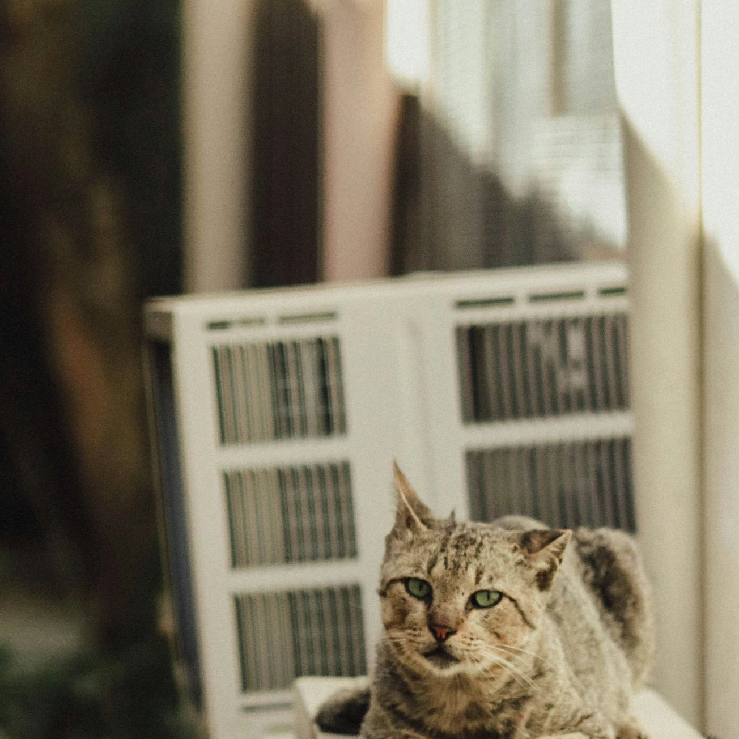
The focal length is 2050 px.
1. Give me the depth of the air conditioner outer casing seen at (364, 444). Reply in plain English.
Relative to the camera, the air conditioner outer casing seen at (364, 444) sits at a depth of 1.97 meters.
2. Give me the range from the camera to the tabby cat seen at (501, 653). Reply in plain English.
In this image, the depth of the tabby cat seen at (501, 653) is roughly 1.53 meters.
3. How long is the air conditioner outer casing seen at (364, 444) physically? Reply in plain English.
Tip to tip, the air conditioner outer casing seen at (364, 444) measures about 0.54 meters.
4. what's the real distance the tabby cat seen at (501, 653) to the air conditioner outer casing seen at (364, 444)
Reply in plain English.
Between the tabby cat seen at (501, 653) and the air conditioner outer casing seen at (364, 444), the distance is 0.49 meters.
